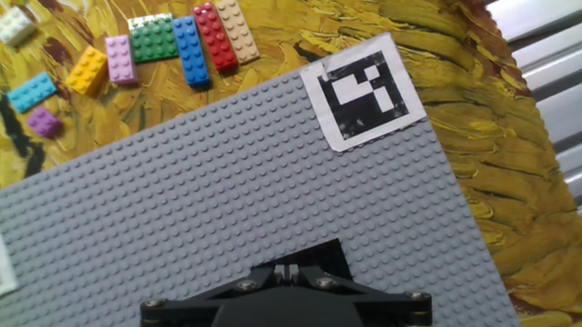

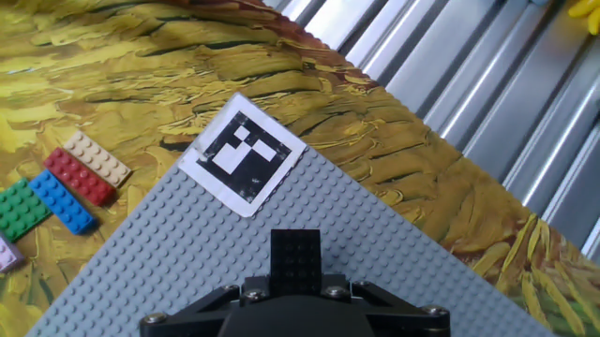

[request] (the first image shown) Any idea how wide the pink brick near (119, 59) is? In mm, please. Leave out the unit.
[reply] 17
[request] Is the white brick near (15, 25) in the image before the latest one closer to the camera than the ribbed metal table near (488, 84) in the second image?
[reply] Yep.
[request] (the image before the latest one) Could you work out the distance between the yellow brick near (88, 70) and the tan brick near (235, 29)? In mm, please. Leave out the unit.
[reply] 107
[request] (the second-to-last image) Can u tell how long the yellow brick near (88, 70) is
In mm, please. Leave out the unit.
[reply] 32
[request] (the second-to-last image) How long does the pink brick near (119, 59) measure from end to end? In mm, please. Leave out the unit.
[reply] 34
